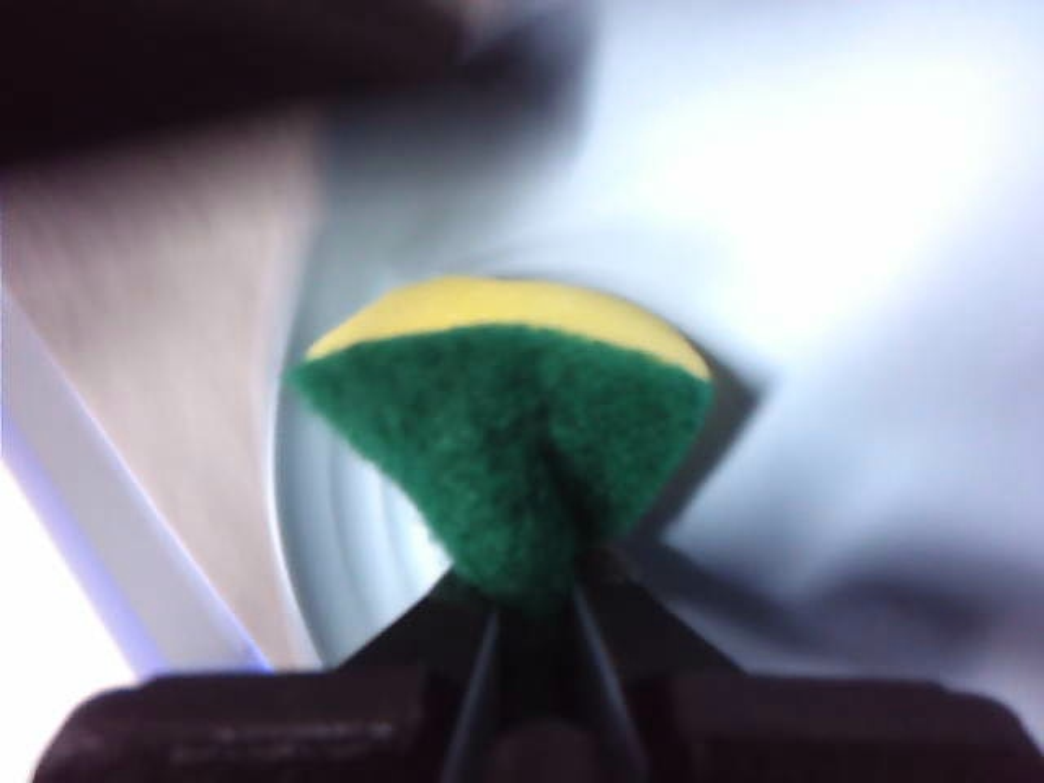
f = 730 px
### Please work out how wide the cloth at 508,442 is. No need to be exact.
2 inches

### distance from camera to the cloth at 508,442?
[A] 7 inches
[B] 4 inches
B

